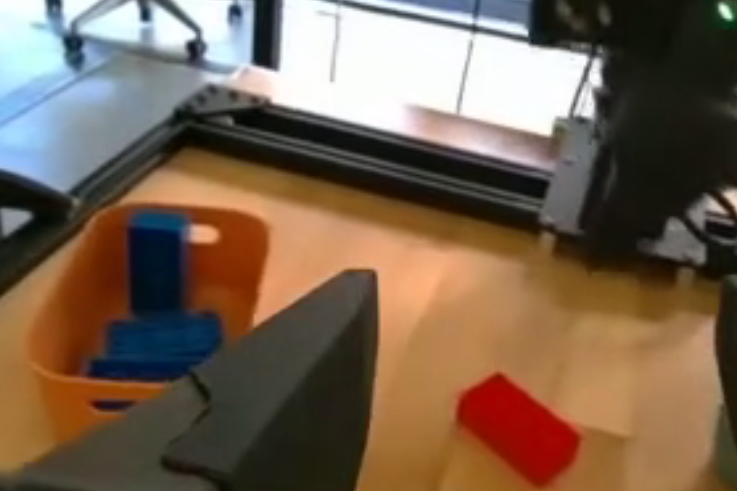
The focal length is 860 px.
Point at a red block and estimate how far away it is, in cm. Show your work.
Position in the image: (508, 421)
Opposite edges: (469, 391), (567, 467)
Size in the image = √((567 - 469)² + (467 - 391)²) = 124 px
Real size ≈ 6.7 cm
Distance from the camera = focal length × real size / size in the image = 860 × 6.7 / 124 = 46.5 cm
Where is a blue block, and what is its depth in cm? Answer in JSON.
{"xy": [157, 236], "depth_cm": 49.6}
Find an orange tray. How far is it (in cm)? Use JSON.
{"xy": [85, 302], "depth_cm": 48.5}
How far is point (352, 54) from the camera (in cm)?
298.6
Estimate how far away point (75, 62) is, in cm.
290.5
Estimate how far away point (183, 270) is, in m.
0.513
